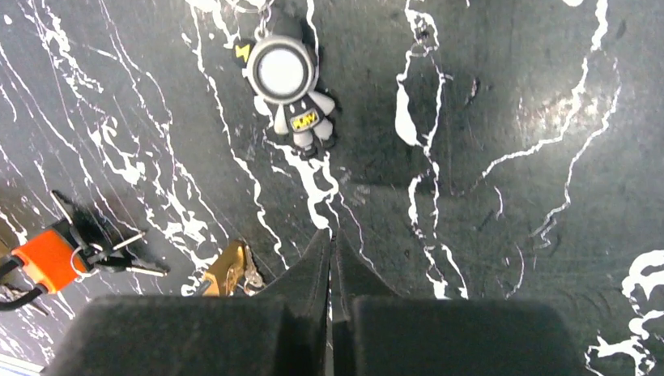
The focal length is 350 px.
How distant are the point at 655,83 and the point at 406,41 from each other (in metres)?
0.085

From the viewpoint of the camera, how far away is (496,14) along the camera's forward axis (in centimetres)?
12.2

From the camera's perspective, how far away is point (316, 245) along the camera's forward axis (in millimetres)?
122

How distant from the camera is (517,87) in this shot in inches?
5.16

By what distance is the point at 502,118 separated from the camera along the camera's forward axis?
0.138 m

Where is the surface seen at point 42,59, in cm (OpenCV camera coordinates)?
(-16.8, -7.4, 20.4)

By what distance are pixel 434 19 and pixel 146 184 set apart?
197 millimetres

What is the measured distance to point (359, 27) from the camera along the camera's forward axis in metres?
0.139

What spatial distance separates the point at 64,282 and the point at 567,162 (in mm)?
337

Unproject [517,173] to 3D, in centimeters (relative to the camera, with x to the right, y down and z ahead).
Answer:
(7.8, -0.6, 14.7)

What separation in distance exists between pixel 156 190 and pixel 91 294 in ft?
0.640

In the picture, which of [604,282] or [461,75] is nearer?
[461,75]

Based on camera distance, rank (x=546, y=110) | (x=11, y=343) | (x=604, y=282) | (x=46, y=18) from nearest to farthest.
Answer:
1. (x=546, y=110)
2. (x=604, y=282)
3. (x=46, y=18)
4. (x=11, y=343)

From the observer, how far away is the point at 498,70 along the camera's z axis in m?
0.130

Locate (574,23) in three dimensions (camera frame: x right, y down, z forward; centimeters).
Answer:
(8.1, -5.5, 11.6)

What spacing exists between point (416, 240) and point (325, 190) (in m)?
0.054

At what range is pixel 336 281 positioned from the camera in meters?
0.089

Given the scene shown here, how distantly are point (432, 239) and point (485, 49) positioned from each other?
9.2 centimetres

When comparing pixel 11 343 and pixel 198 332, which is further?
pixel 11 343

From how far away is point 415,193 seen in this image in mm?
168

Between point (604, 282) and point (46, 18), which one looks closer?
point (604, 282)

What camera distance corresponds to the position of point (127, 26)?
0.174m

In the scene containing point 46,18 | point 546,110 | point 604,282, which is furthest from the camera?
point 46,18
